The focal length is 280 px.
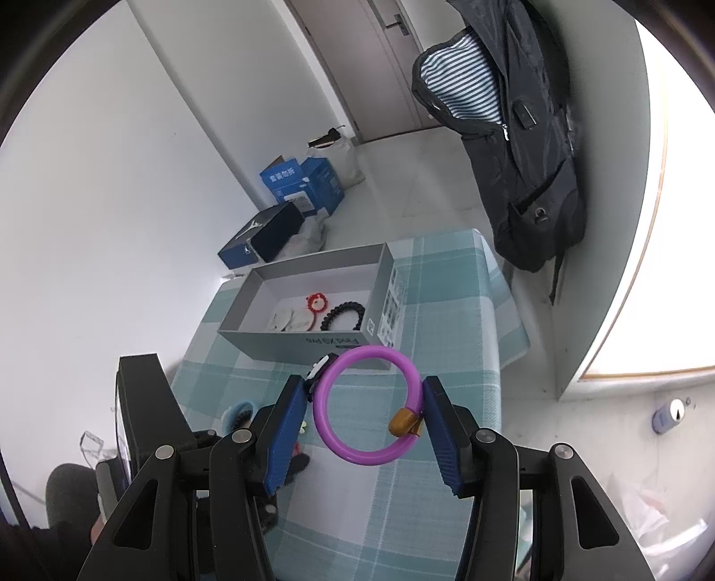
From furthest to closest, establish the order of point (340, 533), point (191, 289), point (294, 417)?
1. point (191, 289)
2. point (340, 533)
3. point (294, 417)

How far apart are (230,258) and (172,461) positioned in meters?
1.193

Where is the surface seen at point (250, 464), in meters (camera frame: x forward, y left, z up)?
(0.065, 0.033, -0.044)

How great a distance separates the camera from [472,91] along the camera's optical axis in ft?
0.824

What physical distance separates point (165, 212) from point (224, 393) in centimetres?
100.6

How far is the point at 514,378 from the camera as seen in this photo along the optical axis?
0.566 metres

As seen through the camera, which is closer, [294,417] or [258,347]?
[294,417]

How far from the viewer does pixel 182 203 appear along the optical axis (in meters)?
0.931

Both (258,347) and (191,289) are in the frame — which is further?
(191,289)

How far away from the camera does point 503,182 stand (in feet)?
1.101

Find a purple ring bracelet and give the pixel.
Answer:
(369, 407)

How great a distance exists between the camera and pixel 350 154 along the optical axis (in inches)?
56.70

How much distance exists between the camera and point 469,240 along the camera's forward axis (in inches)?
11.59

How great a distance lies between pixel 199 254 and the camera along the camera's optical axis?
104.0cm

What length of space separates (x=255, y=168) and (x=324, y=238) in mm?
601

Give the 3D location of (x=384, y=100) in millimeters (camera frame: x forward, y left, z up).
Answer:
(1834, -161, 1773)

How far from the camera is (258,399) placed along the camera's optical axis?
275 millimetres

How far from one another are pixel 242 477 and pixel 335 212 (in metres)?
1.502
